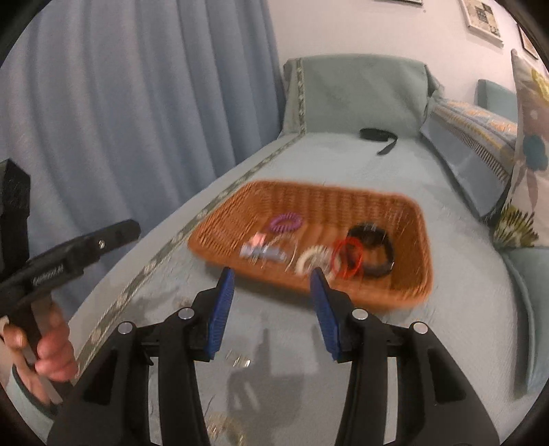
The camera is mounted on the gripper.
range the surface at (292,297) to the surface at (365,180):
36.1 cm
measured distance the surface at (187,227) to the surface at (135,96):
37.7 cm
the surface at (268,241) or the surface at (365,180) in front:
the surface at (268,241)
